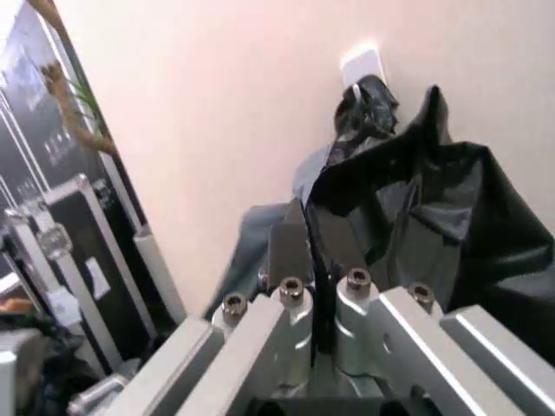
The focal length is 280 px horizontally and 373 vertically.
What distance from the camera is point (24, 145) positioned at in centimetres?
152.7

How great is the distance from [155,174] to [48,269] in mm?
552

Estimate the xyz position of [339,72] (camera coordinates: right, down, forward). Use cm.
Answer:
(8.9, -14.1, 38.6)

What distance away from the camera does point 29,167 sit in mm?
1553

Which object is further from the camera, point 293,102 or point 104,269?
point 104,269

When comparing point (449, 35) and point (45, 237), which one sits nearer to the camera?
point (449, 35)

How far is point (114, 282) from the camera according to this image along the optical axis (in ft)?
3.42

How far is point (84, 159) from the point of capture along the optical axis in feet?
4.21

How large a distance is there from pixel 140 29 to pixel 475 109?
1.826 feet

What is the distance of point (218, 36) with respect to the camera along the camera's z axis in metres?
0.46

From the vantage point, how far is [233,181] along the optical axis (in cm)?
54.3

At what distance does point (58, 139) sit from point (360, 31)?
59.61 inches

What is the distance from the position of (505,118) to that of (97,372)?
1228mm

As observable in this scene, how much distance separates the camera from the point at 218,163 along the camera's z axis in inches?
21.56

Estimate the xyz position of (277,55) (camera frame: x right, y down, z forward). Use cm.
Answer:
(0.5, -17.2, 42.0)

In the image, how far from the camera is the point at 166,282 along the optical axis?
1.21 meters

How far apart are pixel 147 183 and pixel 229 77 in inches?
12.84

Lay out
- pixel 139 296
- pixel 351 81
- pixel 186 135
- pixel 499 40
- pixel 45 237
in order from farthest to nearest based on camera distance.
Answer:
pixel 139 296 > pixel 45 237 > pixel 186 135 > pixel 351 81 > pixel 499 40

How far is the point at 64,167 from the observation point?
1390 millimetres

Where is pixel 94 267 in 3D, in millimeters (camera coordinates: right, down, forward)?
(-640, 155, 994)

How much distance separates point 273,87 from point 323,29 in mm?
100

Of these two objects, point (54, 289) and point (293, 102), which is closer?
point (293, 102)

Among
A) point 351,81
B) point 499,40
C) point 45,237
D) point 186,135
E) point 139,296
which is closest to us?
point 499,40
